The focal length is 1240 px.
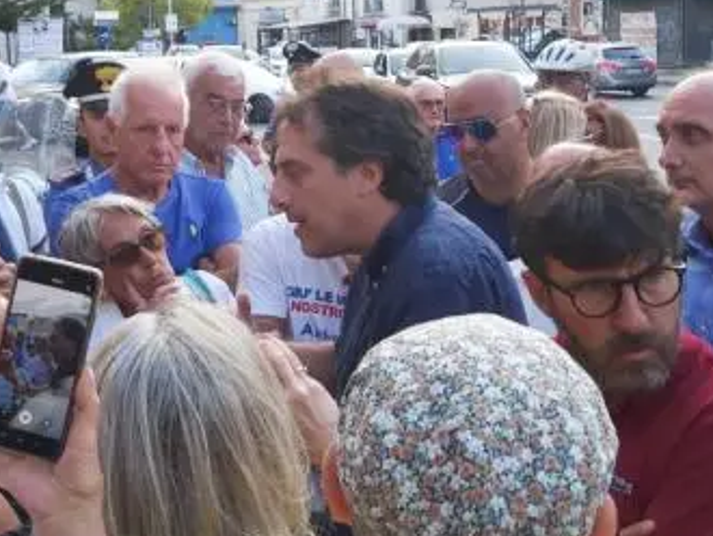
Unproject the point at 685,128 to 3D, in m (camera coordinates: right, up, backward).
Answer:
(0.96, 0.41, -3.70)

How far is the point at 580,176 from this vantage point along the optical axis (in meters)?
2.52

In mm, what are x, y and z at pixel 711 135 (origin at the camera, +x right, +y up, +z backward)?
(1013, 384, -3629)

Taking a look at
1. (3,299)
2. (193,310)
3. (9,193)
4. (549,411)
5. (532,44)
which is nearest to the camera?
(549,411)

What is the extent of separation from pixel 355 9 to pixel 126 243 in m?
68.2

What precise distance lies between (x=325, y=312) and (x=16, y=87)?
1658cm

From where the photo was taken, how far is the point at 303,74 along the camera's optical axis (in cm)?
404

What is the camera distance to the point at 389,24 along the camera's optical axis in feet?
178

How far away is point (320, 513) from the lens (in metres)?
2.56

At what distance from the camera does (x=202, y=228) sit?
500cm

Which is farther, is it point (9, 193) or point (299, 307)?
point (9, 193)

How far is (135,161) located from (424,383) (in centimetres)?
352

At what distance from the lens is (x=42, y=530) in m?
1.77

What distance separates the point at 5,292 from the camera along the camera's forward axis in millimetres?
3305

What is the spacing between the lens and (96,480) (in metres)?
1.80

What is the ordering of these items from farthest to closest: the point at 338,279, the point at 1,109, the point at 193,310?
the point at 1,109 → the point at 338,279 → the point at 193,310

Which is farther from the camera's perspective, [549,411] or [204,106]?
[204,106]

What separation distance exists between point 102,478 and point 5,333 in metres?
0.26

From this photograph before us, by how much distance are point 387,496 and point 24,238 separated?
13.1ft

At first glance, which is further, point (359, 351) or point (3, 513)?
point (359, 351)

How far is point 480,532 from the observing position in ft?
4.33

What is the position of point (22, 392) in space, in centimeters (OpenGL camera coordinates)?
(-49, -18, -181)

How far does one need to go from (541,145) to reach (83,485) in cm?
392
